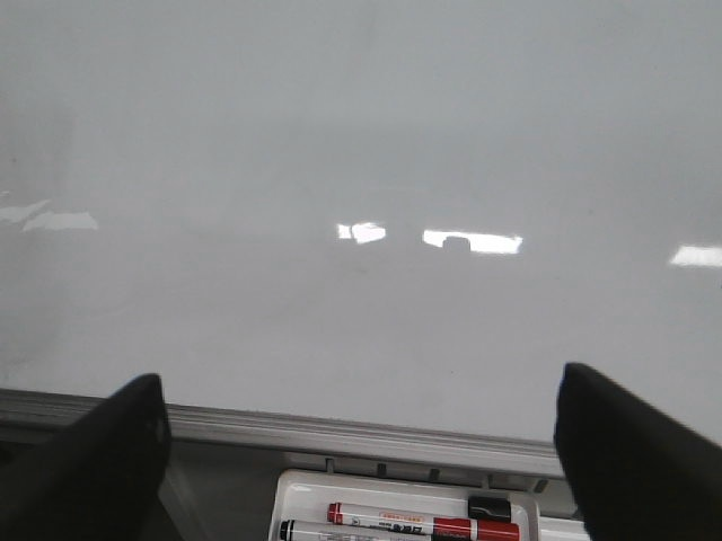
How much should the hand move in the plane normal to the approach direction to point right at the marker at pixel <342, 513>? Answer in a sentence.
It's 1.5 centimeters to the left and 25.8 centimeters down in the gripper's frame.
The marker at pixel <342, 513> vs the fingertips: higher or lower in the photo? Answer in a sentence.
The marker at pixel <342, 513> is lower in the photo.
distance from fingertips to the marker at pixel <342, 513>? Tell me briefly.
It measures 34.6 centimeters.
